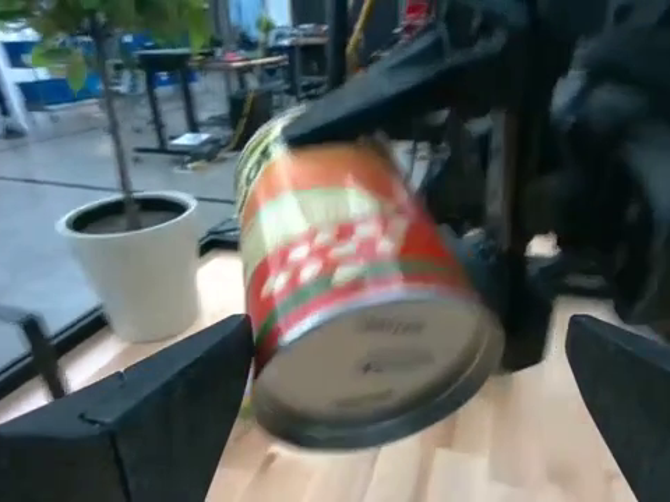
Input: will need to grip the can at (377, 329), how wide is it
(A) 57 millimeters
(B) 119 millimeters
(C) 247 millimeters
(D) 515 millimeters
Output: (A)
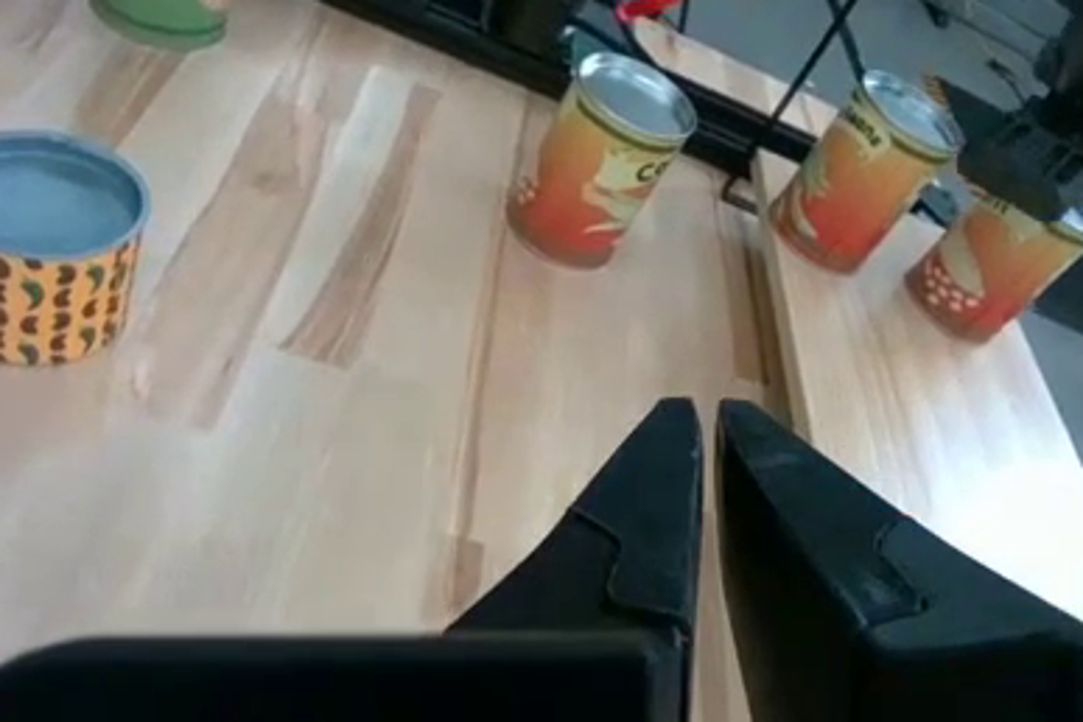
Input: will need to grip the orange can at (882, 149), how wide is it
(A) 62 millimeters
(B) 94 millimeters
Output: (A)
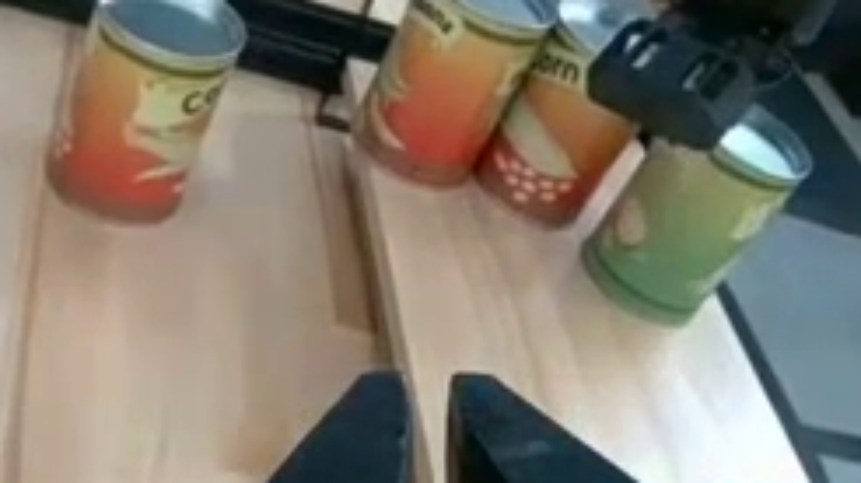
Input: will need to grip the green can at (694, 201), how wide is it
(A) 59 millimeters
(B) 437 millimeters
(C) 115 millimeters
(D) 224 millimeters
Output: (A)
